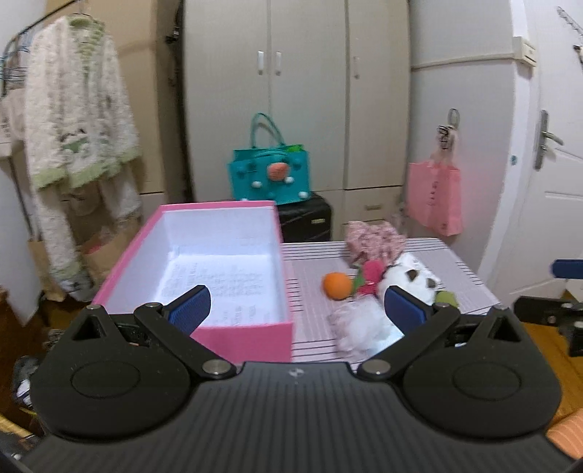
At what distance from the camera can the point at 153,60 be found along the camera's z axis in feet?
3.049

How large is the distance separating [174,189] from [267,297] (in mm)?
1091

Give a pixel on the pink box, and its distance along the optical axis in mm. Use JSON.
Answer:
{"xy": [251, 336], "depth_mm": 214}

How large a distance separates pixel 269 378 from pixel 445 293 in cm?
38.2

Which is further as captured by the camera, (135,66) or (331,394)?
(135,66)

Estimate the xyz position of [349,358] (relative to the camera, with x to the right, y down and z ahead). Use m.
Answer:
(0.068, 0.164, 0.298)

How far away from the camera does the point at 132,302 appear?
29.8 centimetres

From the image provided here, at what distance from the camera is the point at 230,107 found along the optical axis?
1.020m

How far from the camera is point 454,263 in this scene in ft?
1.581

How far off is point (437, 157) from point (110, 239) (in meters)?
1.455

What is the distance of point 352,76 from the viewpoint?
107.3 cm

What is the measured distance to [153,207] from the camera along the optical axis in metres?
1.221

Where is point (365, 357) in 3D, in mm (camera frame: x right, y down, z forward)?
(87, 164, 297)

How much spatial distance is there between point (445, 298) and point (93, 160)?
41.79 inches

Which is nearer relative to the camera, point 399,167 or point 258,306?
point 258,306

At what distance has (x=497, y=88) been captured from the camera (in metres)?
0.638

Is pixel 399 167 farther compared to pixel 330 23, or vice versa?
pixel 399 167

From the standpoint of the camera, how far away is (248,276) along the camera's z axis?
0.446 metres
